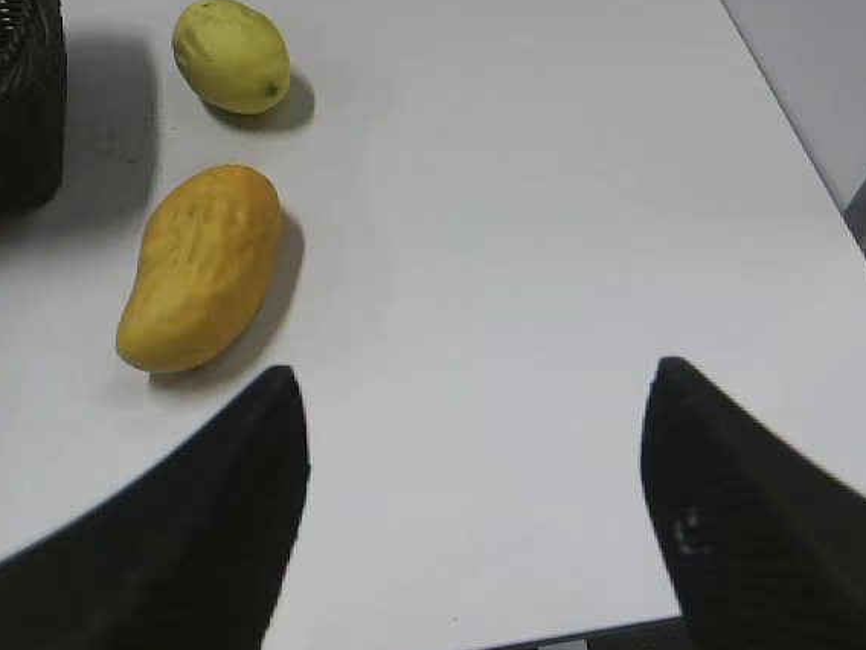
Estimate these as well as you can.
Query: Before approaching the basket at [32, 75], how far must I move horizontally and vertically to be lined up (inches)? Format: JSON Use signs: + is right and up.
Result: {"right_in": -8.4, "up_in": 0.3}
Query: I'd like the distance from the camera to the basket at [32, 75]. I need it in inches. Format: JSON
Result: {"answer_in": 14.5}
